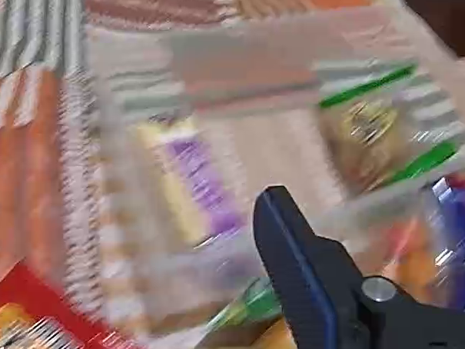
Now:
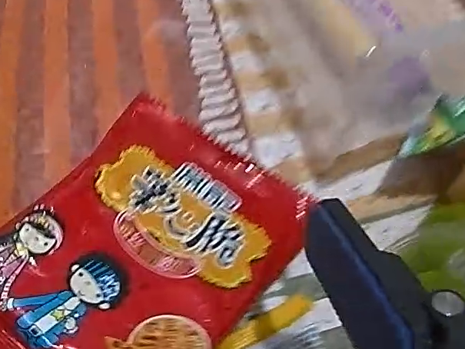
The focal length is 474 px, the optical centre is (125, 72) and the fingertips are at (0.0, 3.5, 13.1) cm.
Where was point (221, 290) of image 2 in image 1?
out of view
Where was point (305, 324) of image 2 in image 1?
out of view
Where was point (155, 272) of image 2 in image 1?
out of view
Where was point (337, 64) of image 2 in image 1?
[175, 246]
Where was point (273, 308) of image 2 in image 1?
out of view
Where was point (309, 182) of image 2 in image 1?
[143, 334]
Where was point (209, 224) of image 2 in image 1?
out of view
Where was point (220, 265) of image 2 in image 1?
out of view
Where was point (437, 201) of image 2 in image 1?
out of view
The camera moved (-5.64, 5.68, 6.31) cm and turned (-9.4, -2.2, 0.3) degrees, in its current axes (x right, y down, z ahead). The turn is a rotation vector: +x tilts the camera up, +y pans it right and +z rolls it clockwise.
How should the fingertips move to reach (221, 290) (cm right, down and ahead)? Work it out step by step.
In image 1: out of view, so can't triangulate
Depth by eye ~ 13.9 cm
Right of the camera ~ 3.1 cm
Down from the camera ~ 7.0 cm
Offset = (right, down, depth) - fingertips = (3.1, 7.0, 13.9) - (0.0, 3.5, 13.1) = (3.1, 3.5, 0.8) cm
Is that point where the fingertips would close? no
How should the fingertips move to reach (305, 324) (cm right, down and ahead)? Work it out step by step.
In image 1: out of view, so can't triangulate
Depth by eye ~ 14.5 cm
Right of the camera ~ 6.5 cm
Down from the camera ~ 9.1 cm
Offset = (right, down, depth) - fingertips = (6.5, 9.1, 14.5) - (0.0, 3.5, 13.1) = (6.5, 5.6, 1.4) cm
Is that point where the fingertips would close? no
